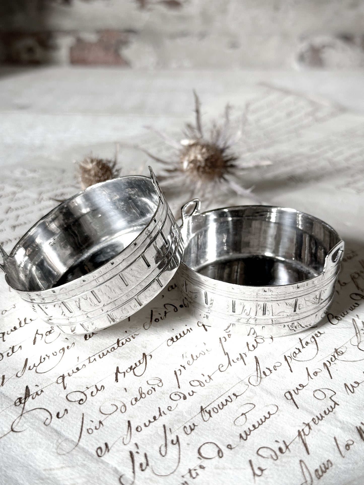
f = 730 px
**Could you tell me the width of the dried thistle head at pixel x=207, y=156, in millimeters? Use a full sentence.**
The width across the dried thistle head at pixel x=207, y=156 works out to 58 millimeters.

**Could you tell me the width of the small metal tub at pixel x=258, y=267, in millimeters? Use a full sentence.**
The width across the small metal tub at pixel x=258, y=267 works out to 62 millimeters.

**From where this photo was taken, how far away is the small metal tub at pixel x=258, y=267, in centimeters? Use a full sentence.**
The distance between the lens and the small metal tub at pixel x=258, y=267 is 30.2 centimeters.

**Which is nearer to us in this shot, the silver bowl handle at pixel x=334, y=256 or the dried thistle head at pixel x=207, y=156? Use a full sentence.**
Of the silver bowl handle at pixel x=334, y=256 and the dried thistle head at pixel x=207, y=156, nearest the camera position is the silver bowl handle.

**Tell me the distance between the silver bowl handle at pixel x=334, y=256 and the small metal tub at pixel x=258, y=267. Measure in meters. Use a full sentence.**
Measured point to point, the silver bowl handle at pixel x=334, y=256 and the small metal tub at pixel x=258, y=267 are 0.046 meters apart.

